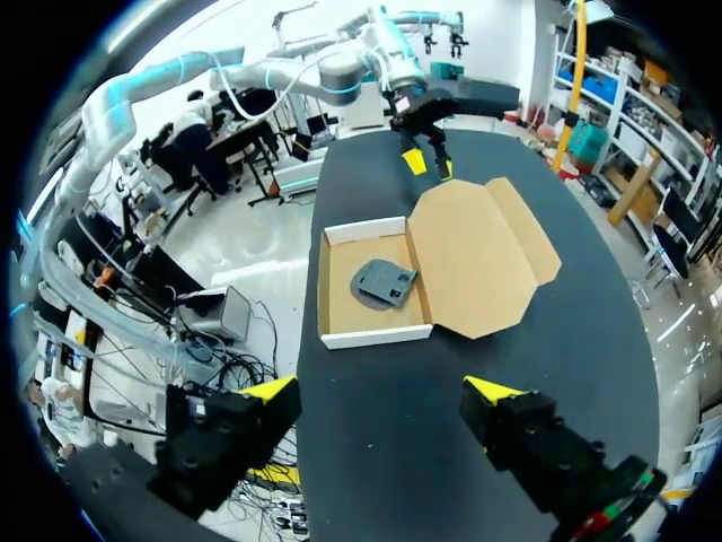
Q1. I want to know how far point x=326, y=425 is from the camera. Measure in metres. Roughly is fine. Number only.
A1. 0.3

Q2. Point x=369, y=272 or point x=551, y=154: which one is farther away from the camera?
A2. point x=551, y=154

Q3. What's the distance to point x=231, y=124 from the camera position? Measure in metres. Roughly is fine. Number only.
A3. 1.2

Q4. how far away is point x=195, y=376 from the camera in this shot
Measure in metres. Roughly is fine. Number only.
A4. 0.8

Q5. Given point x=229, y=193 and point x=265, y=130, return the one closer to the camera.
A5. point x=265, y=130

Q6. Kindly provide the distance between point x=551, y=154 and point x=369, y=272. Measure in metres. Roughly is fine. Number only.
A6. 2.7

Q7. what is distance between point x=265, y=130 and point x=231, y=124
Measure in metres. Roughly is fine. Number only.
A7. 0.6

